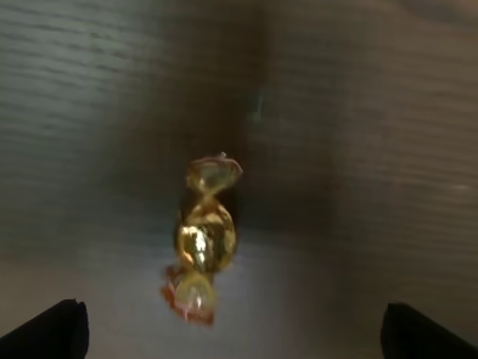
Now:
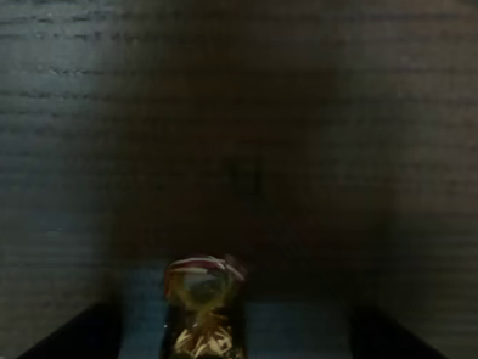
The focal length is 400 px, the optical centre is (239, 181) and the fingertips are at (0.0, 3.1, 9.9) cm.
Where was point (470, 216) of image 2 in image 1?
[396, 152]
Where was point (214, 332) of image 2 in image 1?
[217, 205]
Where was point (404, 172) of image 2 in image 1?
[352, 114]
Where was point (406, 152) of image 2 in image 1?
[355, 101]
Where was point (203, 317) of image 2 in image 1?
[209, 198]
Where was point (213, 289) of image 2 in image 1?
[220, 177]
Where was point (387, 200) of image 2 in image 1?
[340, 133]
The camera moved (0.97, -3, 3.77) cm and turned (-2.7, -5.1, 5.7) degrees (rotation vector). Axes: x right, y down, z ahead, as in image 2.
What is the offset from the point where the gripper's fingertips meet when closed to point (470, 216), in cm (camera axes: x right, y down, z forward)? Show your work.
Same point in image 1: (396, 152)
Lens distortion: small
Corrected for the turn = (396, 152) rotated by (2.7, 5.1, -5.7) degrees = (435, 113)
Shift in y = 113 - 216 = -103 px
Pixels from centre = 113 - 181 = -68 px
Depth = (focal length · move down - pixels from centre · move ahead) / shift = (400 · (-3) - (-68) · 3.77) / (-103) = (-1200 - (-256.36)) / (-103) = -943.64 / (-103) = 9.2 cm
Right of the camera = (x - centre x) · depth / focal length = (470 - 239) · 9.2 / 400 = 5.3 cm
Down from the camera = (y - centre y) · depth / focal length = (216 - 181) · 9.2 / 400 = 0.8 cm
Offset = (right, down, depth) - fingertips = (5.3, 0.8, 9.2) - (0.0, 3.1, 9.9) = (5.3, -2.3, -0.7) cm
Between the fingers? no
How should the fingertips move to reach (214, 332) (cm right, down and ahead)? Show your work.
Same point in image 1: (217, 205)
Lens distortion: small
Corrected for the turn = (217, 205) rotated by (2.7, 5.1, -5.7) degrees = (254, 186)
Shift in y = 186 - 332 = -146 px
Pixels from centre = 186 - 181 = 5 px
Depth = (focal length · move down - pixels from centre · move ahead) / shift = (400 · (-3) - 5 · 3.77) / (-146) = (-1200 - 18.85) / (-146) = -1218.85 / (-146) = 8.3 cm
Right of the camera = (x - centre x) · depth / focal length = (214 - 239) · 8.3 / 400 = -0.5 cm
Down from the camera = (y - centre y) · depth / focal length = (332 - 181) · 8.3 / 400 = 3.1 cm
Offset = (right, down, depth) - fingertips = (-0.5, 3.1, 8.3) - (0.0, 3.1, 9.9) = (-0.5, 0.0, -1.6) cm
Between the fingers? yes
